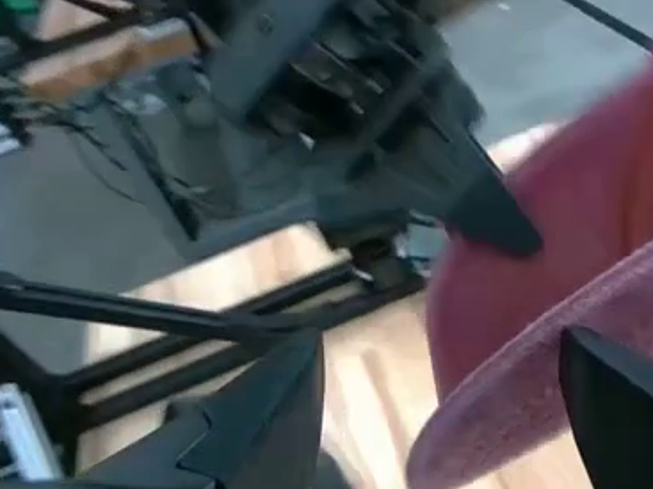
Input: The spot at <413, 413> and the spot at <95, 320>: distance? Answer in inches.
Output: I get 11.8 in.
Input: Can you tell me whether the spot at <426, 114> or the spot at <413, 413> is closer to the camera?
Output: the spot at <426, 114>
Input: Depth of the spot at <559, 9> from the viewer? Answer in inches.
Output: Around 107.2 in.
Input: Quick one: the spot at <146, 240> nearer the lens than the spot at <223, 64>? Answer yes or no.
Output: no
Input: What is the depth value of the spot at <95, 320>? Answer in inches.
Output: 21.4 in from the camera.
